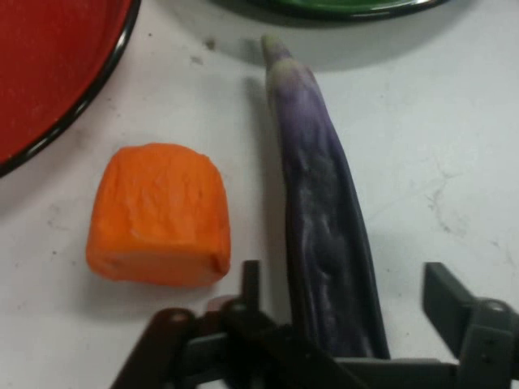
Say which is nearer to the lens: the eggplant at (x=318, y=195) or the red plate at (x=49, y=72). The eggplant
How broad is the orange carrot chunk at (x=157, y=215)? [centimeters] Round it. About 6 centimeters
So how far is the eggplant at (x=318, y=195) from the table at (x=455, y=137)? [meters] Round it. About 0.09 meters
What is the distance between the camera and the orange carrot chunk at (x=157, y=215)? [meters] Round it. About 0.19 meters
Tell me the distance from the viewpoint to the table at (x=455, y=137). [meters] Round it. About 0.25 meters
